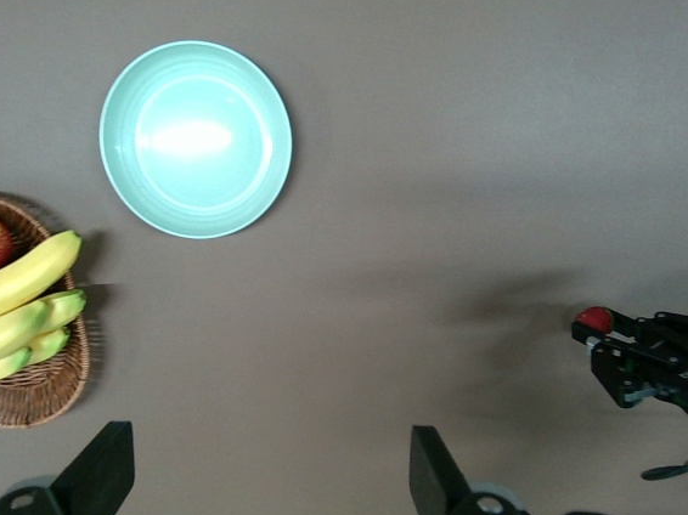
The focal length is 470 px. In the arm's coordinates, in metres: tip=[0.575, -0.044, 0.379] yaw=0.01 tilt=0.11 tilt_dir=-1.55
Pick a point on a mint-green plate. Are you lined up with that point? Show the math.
Mint-green plate: pixel (195, 128)
Where the gripper would land: (293, 261)
Gap right in the image ≈ -0.102 m
Gap up in the image ≈ 0.148 m
Image right, in the arm's axes = (cos(yaw), sin(yaw)) = (cos(0.01), sin(0.01)) = (1.000, 0.010)
Image up, in the arm's axes = (-sin(yaw), cos(yaw)) = (-0.010, 1.000)
Move = gap right × image right + gap up × image up = -0.102 × (1.000, 0.010) + 0.148 × (-0.010, 1.000) = (-0.103, 0.147) m
Goal = tip + move = (0.575, -0.044) + (-0.103, 0.147) = (0.472, 0.103) m
Length of the move = √((-0.103)² + 0.147²) = 0.179 m
Lined up (within 0.02 m)? 0.179 ≥ 0.02, so no
